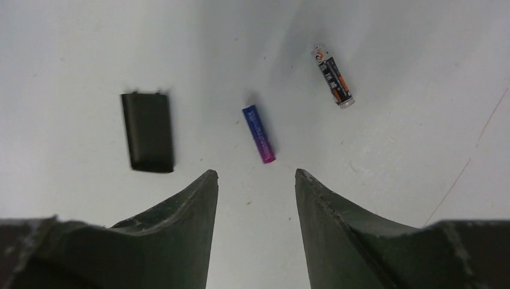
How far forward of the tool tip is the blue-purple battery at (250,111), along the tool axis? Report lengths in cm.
Roughly 5.1 centimetres.

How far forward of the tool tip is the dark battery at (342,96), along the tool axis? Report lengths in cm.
Roughly 4.8 centimetres.

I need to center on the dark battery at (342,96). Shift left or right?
I'd say right.

